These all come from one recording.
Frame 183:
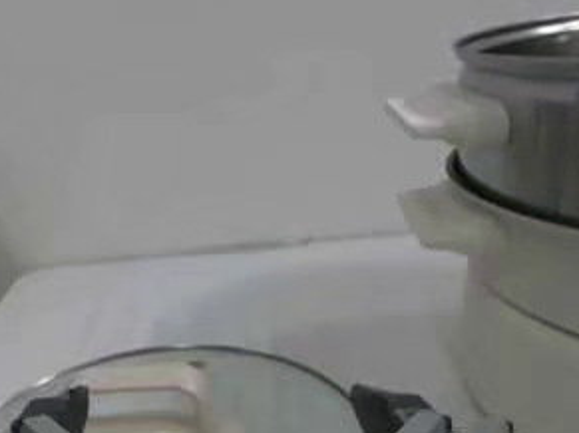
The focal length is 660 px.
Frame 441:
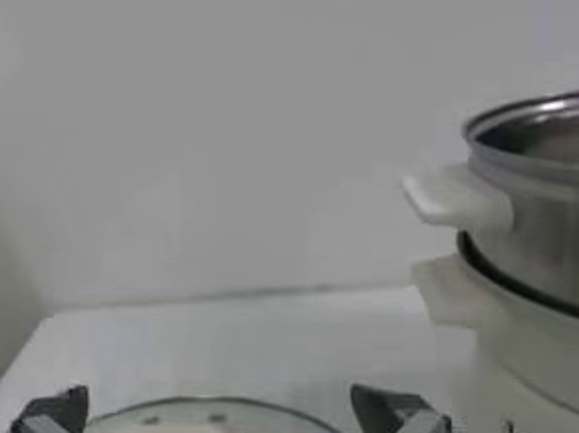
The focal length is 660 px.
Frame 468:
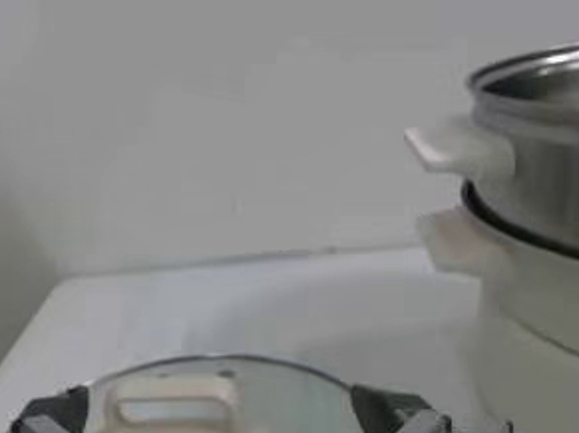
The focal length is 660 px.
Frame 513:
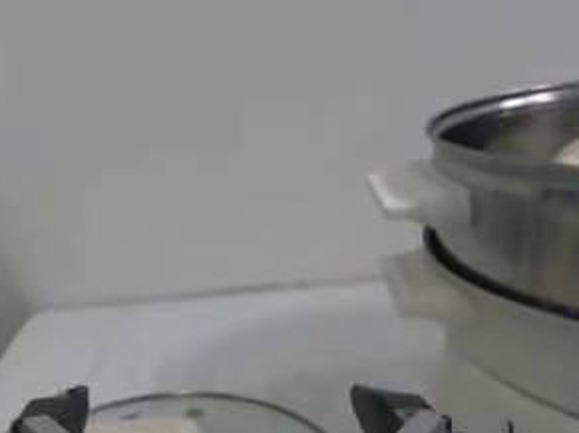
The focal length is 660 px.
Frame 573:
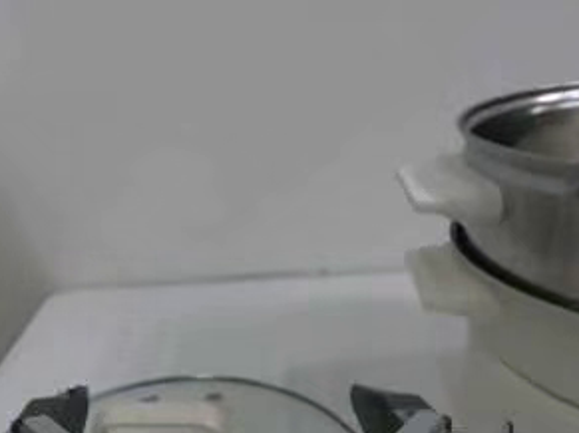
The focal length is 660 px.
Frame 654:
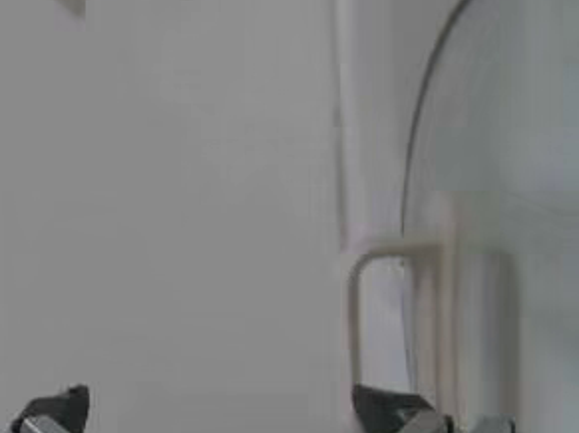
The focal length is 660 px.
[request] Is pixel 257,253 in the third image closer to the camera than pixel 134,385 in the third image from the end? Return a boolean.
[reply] false
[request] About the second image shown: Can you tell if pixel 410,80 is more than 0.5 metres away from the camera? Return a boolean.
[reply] true
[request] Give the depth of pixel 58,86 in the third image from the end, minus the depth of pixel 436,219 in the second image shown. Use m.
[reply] 0.312 metres
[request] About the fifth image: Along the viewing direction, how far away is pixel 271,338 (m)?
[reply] 0.629 metres
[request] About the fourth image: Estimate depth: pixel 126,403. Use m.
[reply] 0.542 metres
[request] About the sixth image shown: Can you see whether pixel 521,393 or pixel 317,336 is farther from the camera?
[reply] pixel 317,336
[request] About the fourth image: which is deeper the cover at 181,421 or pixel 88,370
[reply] pixel 88,370
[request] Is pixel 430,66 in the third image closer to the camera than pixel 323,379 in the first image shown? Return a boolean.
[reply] false
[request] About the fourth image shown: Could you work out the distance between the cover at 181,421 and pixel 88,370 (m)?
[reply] 0.245 metres
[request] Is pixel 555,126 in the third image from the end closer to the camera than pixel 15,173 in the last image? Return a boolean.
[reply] true
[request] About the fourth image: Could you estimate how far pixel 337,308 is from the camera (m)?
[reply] 0.694 metres
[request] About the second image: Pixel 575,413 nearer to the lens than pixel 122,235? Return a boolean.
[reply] true
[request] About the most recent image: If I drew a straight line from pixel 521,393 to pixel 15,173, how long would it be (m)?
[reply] 0.497 metres
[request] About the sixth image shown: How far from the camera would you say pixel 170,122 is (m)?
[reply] 0.625 metres
